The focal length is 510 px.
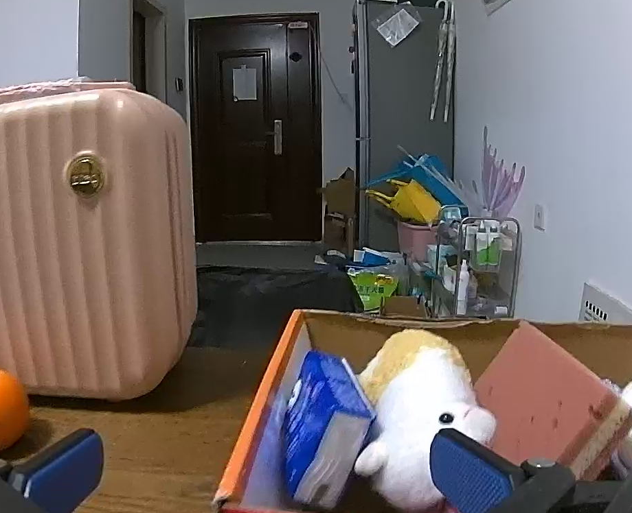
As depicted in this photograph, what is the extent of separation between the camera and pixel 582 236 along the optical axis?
1401mm

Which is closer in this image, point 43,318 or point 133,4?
point 43,318

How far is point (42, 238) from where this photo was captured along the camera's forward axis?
1.050ft

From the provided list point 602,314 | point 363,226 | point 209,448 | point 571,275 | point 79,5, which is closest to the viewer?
point 209,448

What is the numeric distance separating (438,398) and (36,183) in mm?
286

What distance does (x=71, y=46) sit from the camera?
2.27 meters

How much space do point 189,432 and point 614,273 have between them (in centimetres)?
125.6

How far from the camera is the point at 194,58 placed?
439.2 cm

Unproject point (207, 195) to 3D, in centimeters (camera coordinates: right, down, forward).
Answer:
(-100.3, -57.5, 469.5)

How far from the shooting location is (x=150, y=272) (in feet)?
1.12

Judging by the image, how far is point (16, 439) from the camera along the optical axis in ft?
0.96

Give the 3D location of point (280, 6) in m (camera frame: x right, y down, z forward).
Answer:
(-0.274, -2.278, 4.268)

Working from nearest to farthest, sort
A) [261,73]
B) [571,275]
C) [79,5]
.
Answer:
[571,275]
[79,5]
[261,73]

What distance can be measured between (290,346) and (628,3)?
1300 millimetres

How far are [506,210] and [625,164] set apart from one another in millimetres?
900

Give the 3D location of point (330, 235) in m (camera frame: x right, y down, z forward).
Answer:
(0.132, -0.187, 4.576)

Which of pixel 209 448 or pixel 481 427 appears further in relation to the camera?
pixel 209 448

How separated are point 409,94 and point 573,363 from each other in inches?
109.87

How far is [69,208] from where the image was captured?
12.47 inches

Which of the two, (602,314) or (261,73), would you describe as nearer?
(602,314)

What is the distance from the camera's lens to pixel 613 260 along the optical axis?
1.22 m

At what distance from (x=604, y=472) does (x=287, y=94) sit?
4552mm

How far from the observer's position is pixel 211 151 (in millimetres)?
4594
